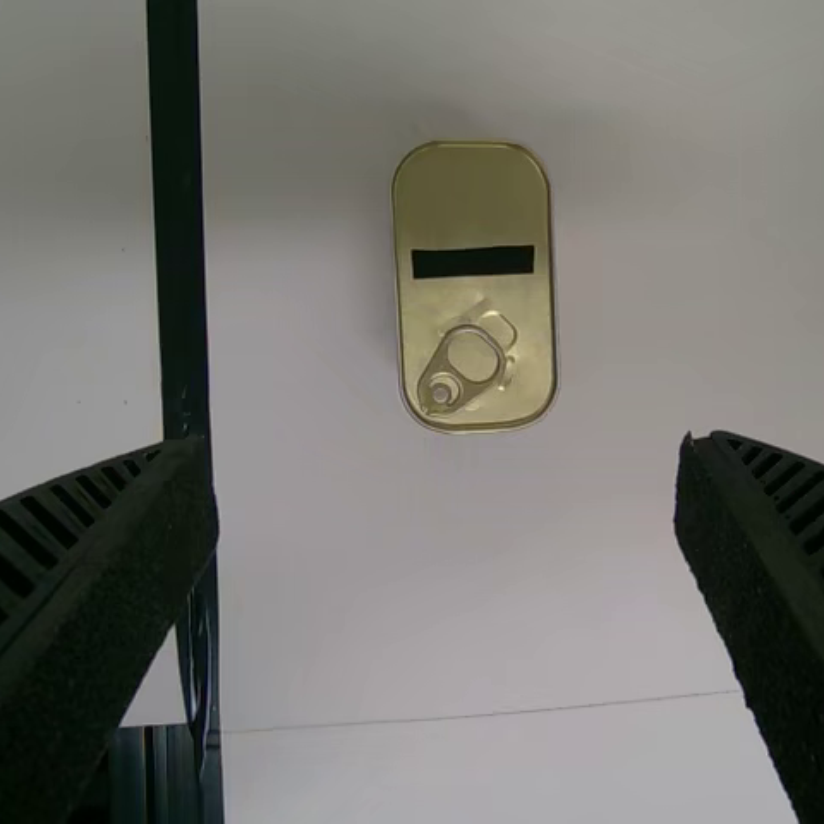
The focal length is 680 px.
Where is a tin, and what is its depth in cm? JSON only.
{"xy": [478, 284], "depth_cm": 23.7}
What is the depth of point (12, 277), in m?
0.256
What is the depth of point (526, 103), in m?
0.281
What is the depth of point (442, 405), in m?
0.237
